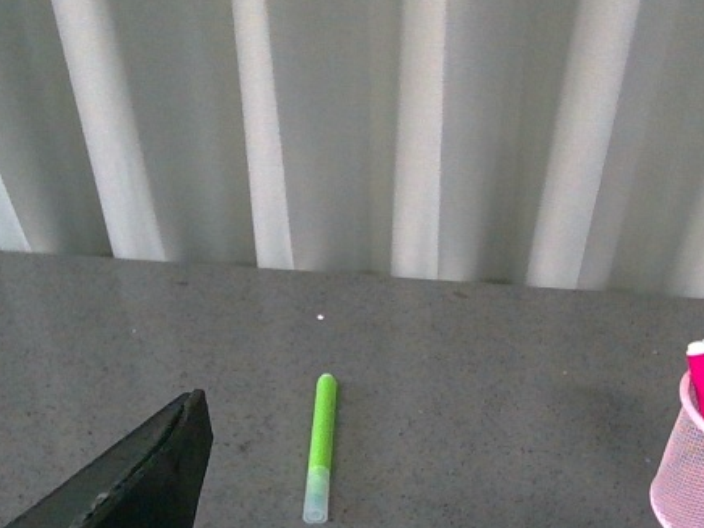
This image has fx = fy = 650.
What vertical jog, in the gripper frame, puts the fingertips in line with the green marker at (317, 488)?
down by 0.261 metres
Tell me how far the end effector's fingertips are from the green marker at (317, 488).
roughly 0.350 metres
